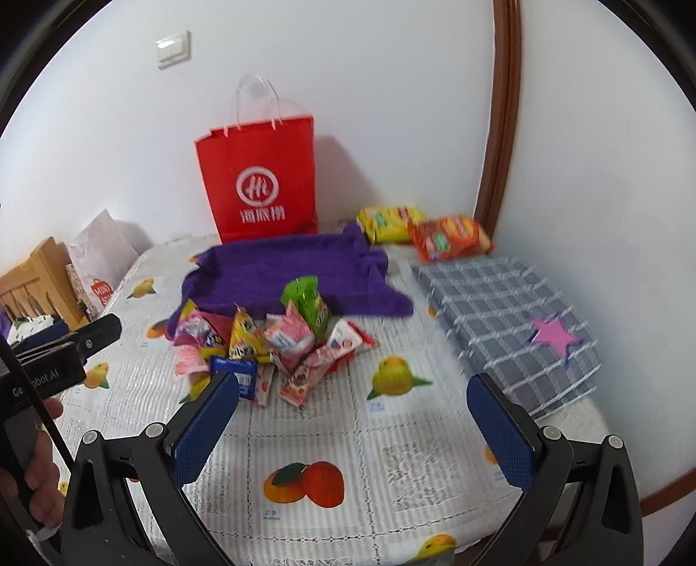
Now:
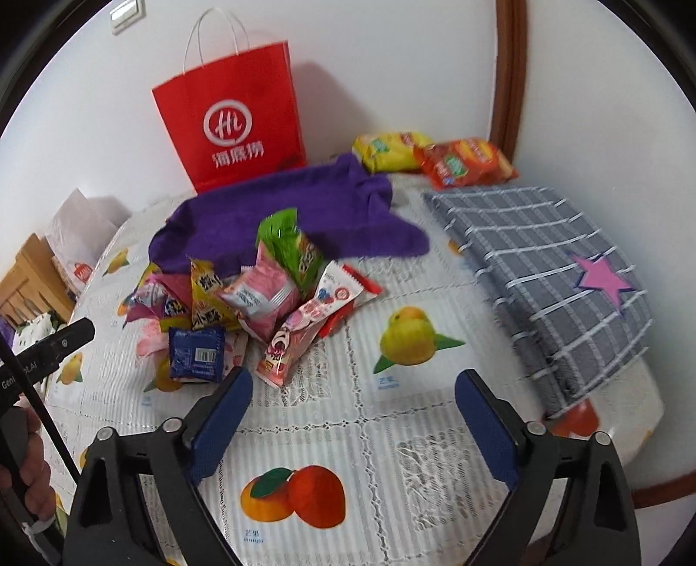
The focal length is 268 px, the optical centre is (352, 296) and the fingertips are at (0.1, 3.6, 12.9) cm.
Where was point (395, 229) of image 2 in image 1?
[388, 297]
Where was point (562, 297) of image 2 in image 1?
[513, 351]
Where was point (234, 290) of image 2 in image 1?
[272, 333]
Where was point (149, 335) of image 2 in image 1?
[186, 358]
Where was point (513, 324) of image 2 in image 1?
[471, 370]
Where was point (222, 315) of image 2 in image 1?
[256, 350]
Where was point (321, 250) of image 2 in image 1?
[330, 308]
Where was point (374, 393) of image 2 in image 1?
[367, 413]
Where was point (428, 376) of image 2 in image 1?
[406, 404]
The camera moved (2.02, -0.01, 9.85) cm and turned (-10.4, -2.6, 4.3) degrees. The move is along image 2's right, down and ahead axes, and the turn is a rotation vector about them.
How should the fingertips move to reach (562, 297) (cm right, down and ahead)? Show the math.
Same point in image 1: (513, 351)
Lens distortion: too large to triangulate
Estimated depth ~ 21.4 cm
Right of the camera ~ 21.6 cm
Down from the camera ~ 0.1 cm
From the fingertips = (right, down, depth) - fingertips = (21.6, 0.1, 21.4) - (0.1, 3.6, 12.9) = (21.5, -3.5, 8.5) cm
Between the fingers? no
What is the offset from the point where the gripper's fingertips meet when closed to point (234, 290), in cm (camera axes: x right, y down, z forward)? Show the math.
Same point in image 1: (272, 333)
Lens distortion: too large to triangulate
Estimated depth ~ 20.5 cm
Right of the camera ~ -9.7 cm
Down from the camera ~ -0.5 cm
From the fingertips = (right, down, depth) - fingertips = (-9.7, -0.5, 20.5) - (0.1, 3.6, 12.9) = (-9.8, -4.1, 7.6) cm
Between the fingers? no
